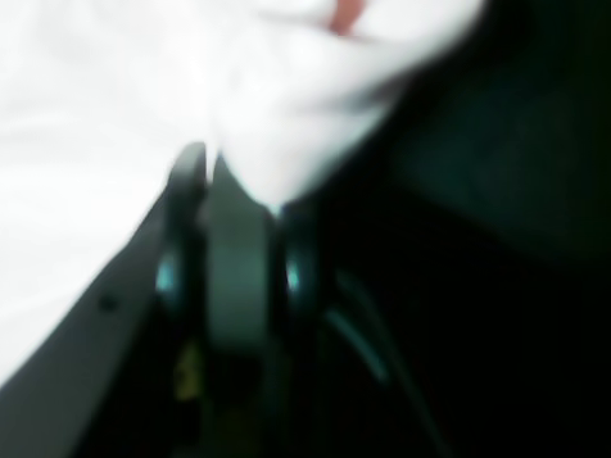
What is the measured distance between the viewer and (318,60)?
9.6cm

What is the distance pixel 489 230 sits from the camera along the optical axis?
0.097 meters

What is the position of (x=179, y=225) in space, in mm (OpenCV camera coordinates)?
(-17, 0, 92)

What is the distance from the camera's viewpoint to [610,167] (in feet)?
0.316

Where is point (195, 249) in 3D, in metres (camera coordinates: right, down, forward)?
(-0.014, 0.003, 0.091)

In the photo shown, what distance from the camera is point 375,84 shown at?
3.71 inches

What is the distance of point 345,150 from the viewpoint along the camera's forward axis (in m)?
0.098

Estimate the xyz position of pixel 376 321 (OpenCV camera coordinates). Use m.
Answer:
(0.008, 0.011, 0.081)

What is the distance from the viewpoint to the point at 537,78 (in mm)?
97

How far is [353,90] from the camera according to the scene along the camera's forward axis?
95 millimetres

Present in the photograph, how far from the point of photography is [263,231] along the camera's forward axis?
9.4 centimetres

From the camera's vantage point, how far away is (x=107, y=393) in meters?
0.068
